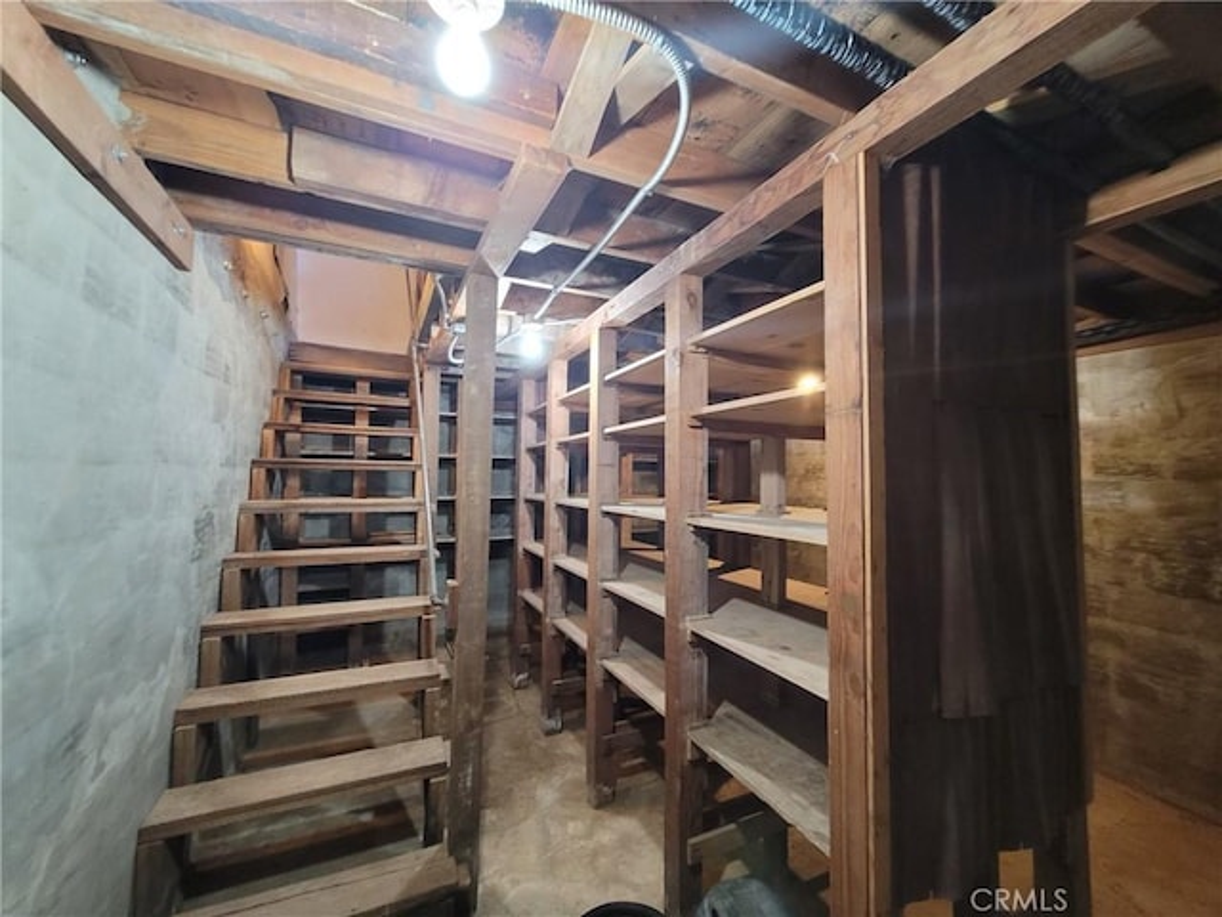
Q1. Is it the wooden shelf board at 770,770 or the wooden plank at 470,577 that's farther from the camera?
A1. the wooden plank

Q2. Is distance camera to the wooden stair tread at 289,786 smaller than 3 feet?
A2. no

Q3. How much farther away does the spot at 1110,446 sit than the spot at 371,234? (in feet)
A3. about 1.8 feet

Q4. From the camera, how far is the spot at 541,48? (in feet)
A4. about 4.0 feet

